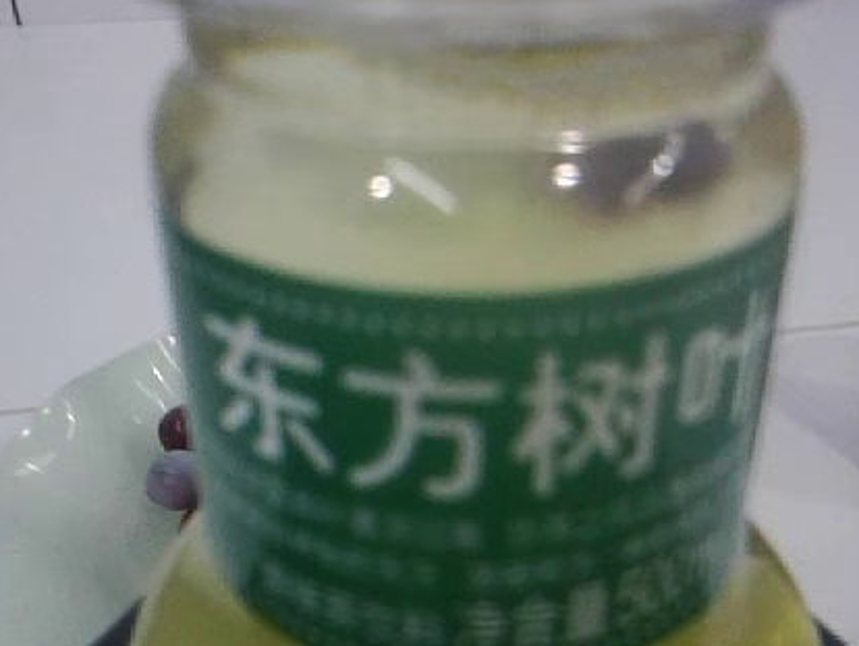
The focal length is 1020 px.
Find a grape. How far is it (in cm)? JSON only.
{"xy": [171, 478], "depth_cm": 31.4}
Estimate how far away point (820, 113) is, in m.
0.762
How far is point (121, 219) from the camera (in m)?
0.623
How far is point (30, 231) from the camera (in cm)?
60.8
